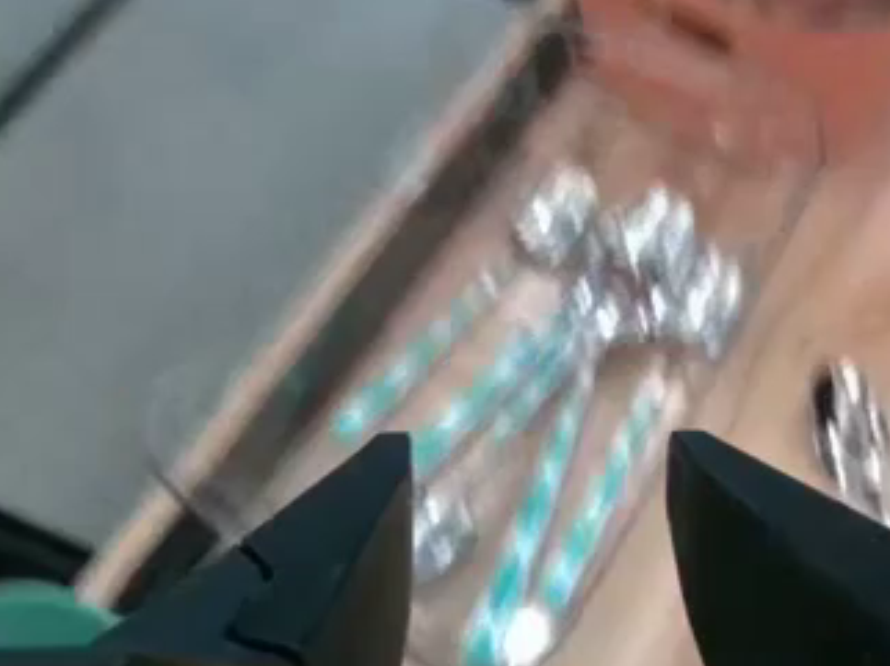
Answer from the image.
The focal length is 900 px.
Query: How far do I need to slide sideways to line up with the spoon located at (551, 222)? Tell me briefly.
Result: Just about 1.4 in right.
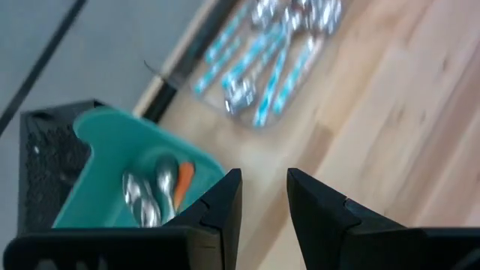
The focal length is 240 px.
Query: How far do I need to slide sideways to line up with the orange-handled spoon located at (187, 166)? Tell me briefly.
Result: Just about 3.4 in left.
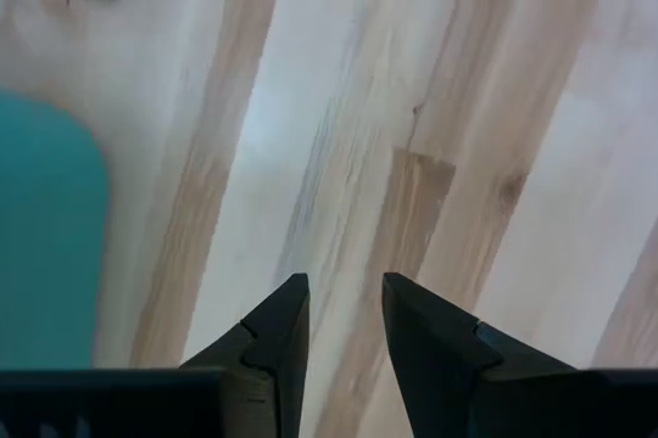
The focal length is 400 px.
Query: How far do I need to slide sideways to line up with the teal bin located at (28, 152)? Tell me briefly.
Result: Just about 4.8 in left.
